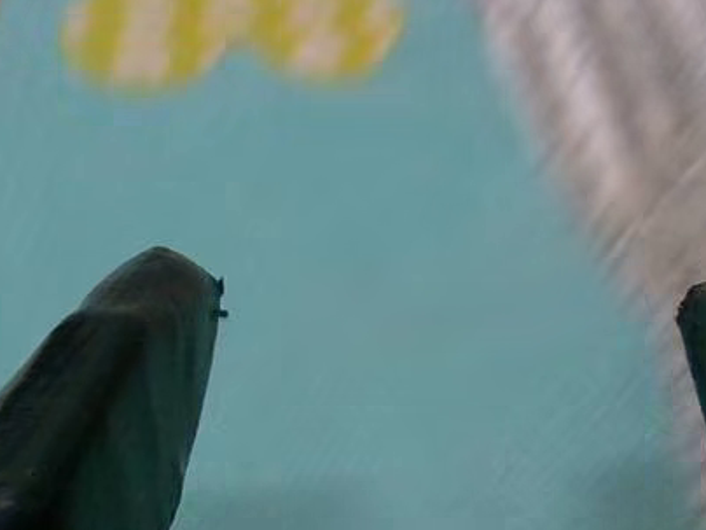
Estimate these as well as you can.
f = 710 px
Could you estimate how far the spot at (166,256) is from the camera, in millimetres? The camera is 97mm from the spot at (166,256).
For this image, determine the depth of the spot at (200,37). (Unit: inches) Its depth is about 9.3in.
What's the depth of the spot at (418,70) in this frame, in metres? Approximately 0.227m.
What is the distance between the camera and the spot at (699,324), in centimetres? Around 9.4cm.
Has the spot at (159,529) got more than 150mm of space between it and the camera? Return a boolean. False
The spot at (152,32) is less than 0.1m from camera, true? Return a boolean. False
